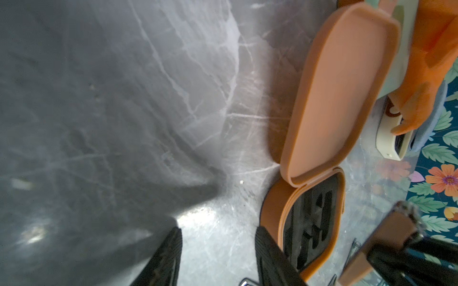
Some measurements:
Q1. how far the lid @ (355,44) from gripper fingers
Use a full sentence.
A1. The Euclidean distance from the gripper fingertips to the lid @ (355,44) is 0.138 m.

